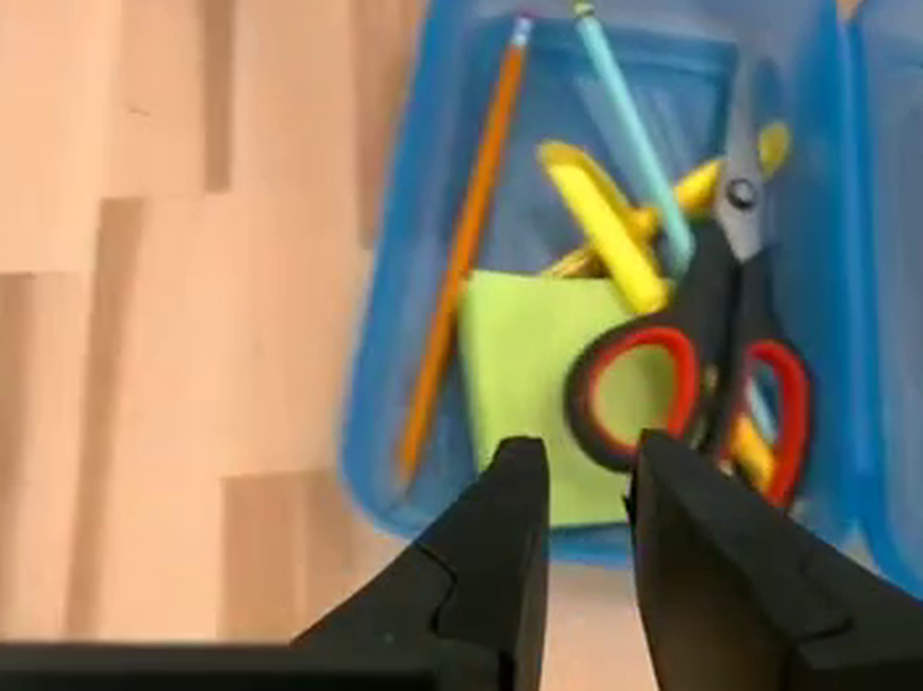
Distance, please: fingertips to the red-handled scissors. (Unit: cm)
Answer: 16.1 cm
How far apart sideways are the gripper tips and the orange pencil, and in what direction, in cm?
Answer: 1.7 cm left
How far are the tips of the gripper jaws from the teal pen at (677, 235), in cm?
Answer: 18.1 cm
